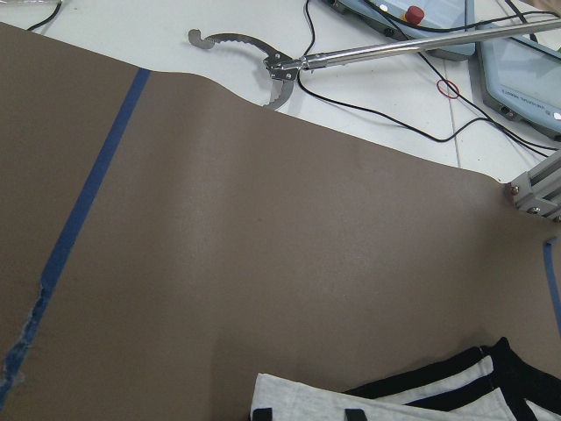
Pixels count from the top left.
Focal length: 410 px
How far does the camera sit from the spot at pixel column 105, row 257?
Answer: 26.3 cm.
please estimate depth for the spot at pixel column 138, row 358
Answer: 24.0 cm.
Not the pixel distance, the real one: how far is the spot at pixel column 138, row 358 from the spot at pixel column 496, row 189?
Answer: 36.1 cm.
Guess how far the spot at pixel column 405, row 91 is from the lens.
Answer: 62.6 cm.
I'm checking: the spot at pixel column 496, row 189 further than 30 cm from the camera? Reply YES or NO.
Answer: YES.
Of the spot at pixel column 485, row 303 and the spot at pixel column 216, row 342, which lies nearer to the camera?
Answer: The spot at pixel column 216, row 342.
